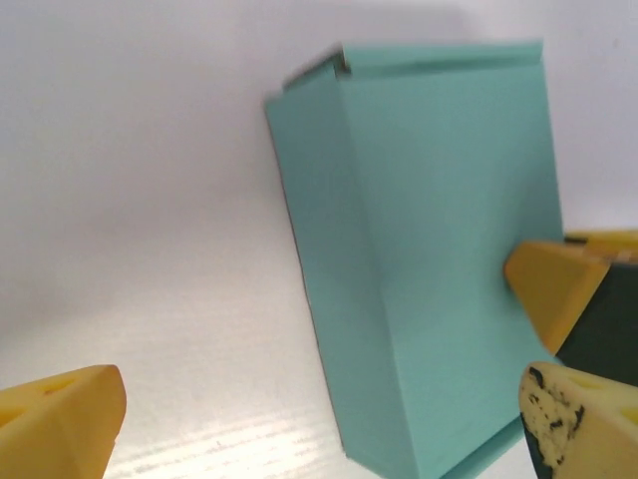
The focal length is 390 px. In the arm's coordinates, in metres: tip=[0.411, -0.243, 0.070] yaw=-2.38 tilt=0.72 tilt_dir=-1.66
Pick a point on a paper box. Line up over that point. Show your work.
Paper box: at (439, 249)
Spot straight below the gripper: (238, 335)
Error right in the image ~ 0.056 m
Error up in the image ~ 0.031 m
Image right, in the arm's axes = (cos(yaw), sin(yaw)) = (cos(-2.38), sin(-2.38)) = (-0.724, -0.690)
Image up, in the arm's axes = (-sin(yaw), cos(yaw)) = (0.690, -0.724)
Move = error right * image right + error up * image up = 0.056 * (-0.724, -0.690) + 0.031 * (0.690, -0.724) = (-0.019, -0.061) m
Target = tip + move = (0.411, -0.243) + (-0.019, -0.061) = (0.392, -0.304) m
Length of the move = sqrt((-0.019)**2 + (-0.061)**2) = 0.064 m
Already lined up (within 0.02 m)? 0.064 >= 0.02, so no
